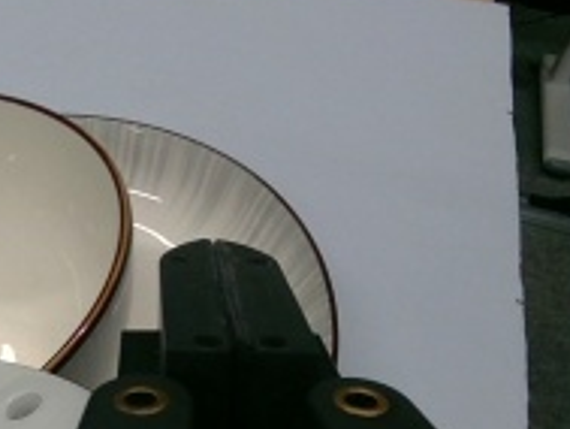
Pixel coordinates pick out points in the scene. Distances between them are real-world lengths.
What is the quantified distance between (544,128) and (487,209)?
53.79 inches

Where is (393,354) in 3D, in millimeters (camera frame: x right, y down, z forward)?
(34, 46, 221)

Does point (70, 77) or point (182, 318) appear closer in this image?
point (182, 318)

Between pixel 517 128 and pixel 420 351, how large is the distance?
57.93 inches

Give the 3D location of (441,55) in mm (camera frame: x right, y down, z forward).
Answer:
(80, -82, 376)

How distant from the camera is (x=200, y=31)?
371mm

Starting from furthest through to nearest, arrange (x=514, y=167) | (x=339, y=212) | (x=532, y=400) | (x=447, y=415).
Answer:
(x=532, y=400) → (x=514, y=167) → (x=339, y=212) → (x=447, y=415)

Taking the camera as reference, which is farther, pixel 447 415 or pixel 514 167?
pixel 514 167

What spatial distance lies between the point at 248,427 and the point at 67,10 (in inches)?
13.86

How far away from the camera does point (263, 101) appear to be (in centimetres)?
32.5

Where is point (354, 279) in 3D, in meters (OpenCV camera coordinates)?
(0.024, 0.024, 0.245)

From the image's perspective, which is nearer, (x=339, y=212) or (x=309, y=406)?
(x=309, y=406)

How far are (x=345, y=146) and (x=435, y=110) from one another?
0.184ft

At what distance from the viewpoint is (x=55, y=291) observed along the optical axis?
166 mm

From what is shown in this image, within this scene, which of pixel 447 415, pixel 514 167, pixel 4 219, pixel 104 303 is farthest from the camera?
pixel 514 167

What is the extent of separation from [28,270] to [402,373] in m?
0.121

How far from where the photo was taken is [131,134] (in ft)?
0.768

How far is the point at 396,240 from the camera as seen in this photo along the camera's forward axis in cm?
26.3

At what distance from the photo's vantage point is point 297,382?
7.9cm

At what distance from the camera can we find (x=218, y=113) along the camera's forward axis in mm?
313

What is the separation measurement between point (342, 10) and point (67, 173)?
27.9cm

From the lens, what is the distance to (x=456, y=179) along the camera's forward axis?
0.296m

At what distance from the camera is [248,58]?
0.354 metres
